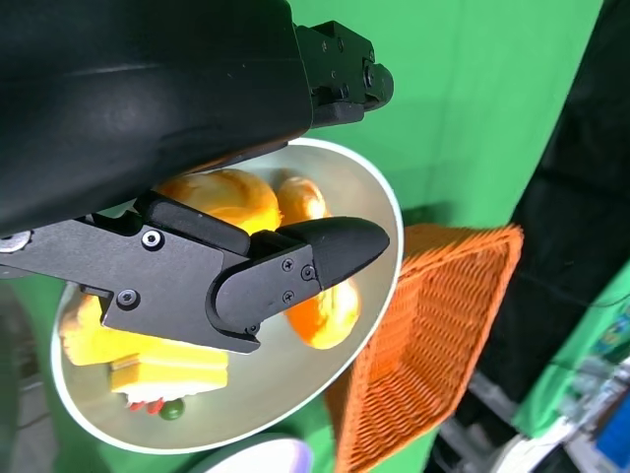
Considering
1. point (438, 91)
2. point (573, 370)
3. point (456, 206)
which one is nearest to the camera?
point (438, 91)

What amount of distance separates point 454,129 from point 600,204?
0.525 meters

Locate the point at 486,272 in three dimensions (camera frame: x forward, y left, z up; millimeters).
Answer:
(373, -159, -34)

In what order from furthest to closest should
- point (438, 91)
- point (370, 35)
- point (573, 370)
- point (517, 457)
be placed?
point (517, 457) → point (573, 370) → point (438, 91) → point (370, 35)

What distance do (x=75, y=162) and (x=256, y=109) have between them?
38 millimetres

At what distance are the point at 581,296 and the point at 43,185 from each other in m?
0.900

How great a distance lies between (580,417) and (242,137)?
1062mm

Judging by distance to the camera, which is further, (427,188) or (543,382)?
(543,382)

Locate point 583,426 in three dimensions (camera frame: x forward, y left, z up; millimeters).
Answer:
(895, -613, -443)

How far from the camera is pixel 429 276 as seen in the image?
411mm

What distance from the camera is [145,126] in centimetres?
6.8

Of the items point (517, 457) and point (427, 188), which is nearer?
point (427, 188)

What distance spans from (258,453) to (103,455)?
156 millimetres

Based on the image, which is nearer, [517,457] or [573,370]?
[573,370]

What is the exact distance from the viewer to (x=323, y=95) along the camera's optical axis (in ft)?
0.441

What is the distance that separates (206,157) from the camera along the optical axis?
7.9 centimetres

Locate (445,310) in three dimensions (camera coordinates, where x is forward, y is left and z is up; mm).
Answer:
(415, -133, -79)

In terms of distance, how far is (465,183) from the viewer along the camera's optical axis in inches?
15.25

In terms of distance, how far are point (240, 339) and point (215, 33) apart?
79 millimetres

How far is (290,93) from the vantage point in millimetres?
93

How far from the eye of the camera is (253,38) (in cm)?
8.5

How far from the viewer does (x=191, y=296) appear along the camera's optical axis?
100 millimetres

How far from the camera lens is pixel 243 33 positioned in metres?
0.084
